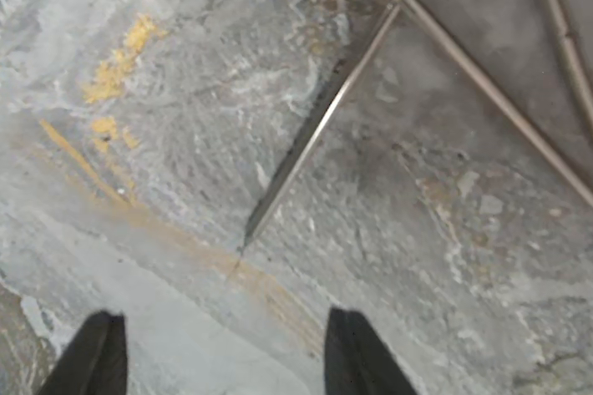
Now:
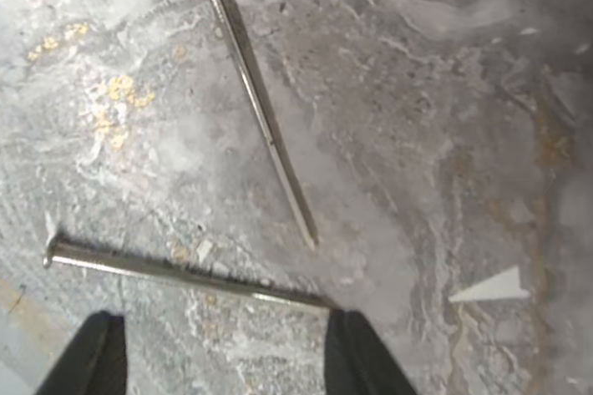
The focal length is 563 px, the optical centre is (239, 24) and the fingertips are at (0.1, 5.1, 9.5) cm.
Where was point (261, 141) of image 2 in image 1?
[547, 31]
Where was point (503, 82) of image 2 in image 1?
out of view
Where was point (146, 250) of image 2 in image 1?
[389, 192]
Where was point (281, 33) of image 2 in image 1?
out of view
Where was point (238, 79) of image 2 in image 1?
out of view
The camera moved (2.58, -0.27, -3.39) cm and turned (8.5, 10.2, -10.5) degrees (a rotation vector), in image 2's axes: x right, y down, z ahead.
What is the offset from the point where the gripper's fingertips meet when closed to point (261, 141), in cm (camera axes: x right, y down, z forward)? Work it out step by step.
Same point in image 1: (547, 31)
Lens distortion: small
Corrected for the turn = (547, 31) rotated by (-8.5, -10.2, 10.5) degrees = (419, 156)
Shift in x = 419 - 261 = 158 px
Pixels from centre = 419 - 239 = 180 px
Depth = (focal length · move right - pixels from centre · move ahead) / shift = (563 · 2.58 - 180 · (-3.39)) / 158 = (1452.54 - (-610.2)) / 158 = 2062.74 / 158 = 13.1 cm
Right of the camera ≈ 0.5 cm
Down from the camera ≈ 2.5 cm
From the fingertips = (right, down, depth) - fingertips = (0.5, 2.5, 13.1) - (0.1, 5.1, 9.5) = (0.4, -2.6, 3.6) cm
Would closing now pinch that exact spot? no
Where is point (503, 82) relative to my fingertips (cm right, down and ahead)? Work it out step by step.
Same point in image 1: out of view, so can't triangulate
Estimated depth ≈ 12.3 cm
Right of the camera = (x - centre x) · depth / focal length = (503 - 239) · 12.3 / 563 = 5.8 cm
Down from the camera = (y - centre y) · depth / focal length = (82 - 24) · 12.3 / 563 = 1.3 cm
From the fingertips = (right, down, depth) - fingertips = (5.8, 1.3, 12.3) - (0.1, 5.1, 9.5) = (5.7, -3.8, 2.8) cm
Would closing now pinch that exact spot? no
